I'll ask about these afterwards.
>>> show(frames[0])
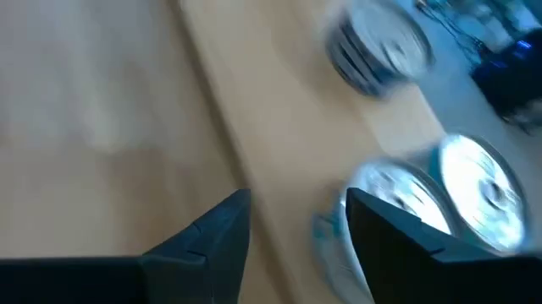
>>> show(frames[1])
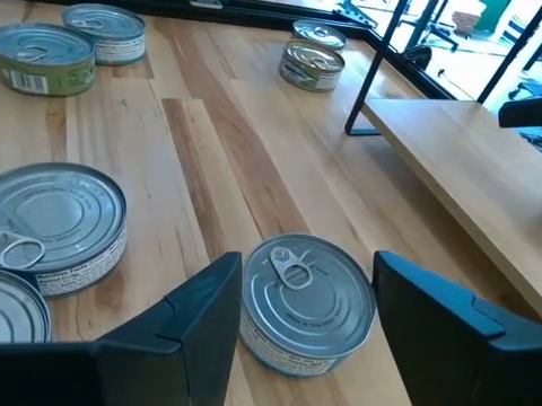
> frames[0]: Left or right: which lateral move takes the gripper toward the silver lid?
right
